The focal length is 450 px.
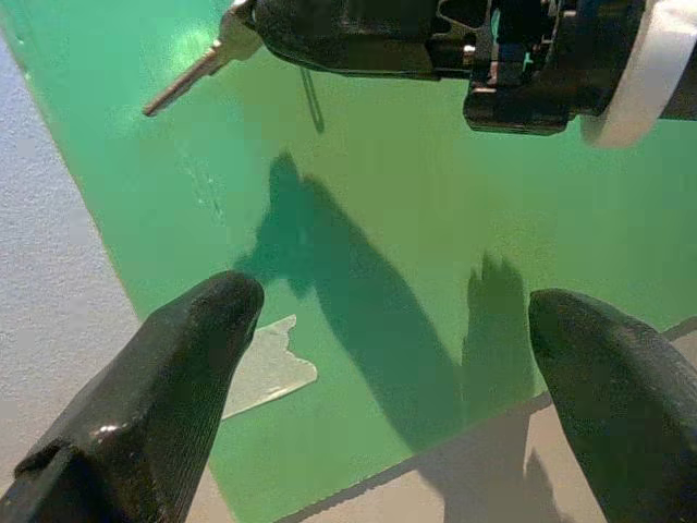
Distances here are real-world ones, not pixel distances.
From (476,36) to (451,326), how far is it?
199 millimetres

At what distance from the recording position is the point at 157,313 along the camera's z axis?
0.259ft

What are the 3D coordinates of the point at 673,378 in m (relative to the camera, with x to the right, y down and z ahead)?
(0.047, 0.017, 0.064)

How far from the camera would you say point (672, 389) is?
2.48 inches

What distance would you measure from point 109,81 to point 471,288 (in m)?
0.209

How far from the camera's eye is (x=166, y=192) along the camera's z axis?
19.3 centimetres

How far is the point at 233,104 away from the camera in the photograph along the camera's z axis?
0.188 m

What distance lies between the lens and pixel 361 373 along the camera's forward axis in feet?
0.858

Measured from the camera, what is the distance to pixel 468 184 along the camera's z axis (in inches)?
9.45

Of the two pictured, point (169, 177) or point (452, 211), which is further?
point (452, 211)

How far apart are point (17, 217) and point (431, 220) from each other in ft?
0.625

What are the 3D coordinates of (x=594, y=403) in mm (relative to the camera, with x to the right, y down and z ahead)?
(43, 26, 79)

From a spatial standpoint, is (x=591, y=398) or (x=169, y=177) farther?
(x=169, y=177)

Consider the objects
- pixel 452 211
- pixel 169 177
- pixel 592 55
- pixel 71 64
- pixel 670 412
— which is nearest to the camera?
pixel 670 412

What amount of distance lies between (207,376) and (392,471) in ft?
0.868

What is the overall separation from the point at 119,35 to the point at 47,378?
165mm

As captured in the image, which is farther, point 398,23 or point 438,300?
point 438,300

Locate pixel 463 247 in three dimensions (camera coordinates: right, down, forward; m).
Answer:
(0.063, -0.007, 0.253)

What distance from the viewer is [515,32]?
9.6 cm

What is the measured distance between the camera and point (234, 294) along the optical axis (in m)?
0.089

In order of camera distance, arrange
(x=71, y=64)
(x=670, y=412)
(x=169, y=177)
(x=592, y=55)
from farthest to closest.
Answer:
1. (x=169, y=177)
2. (x=71, y=64)
3. (x=592, y=55)
4. (x=670, y=412)

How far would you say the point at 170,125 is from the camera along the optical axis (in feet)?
0.603
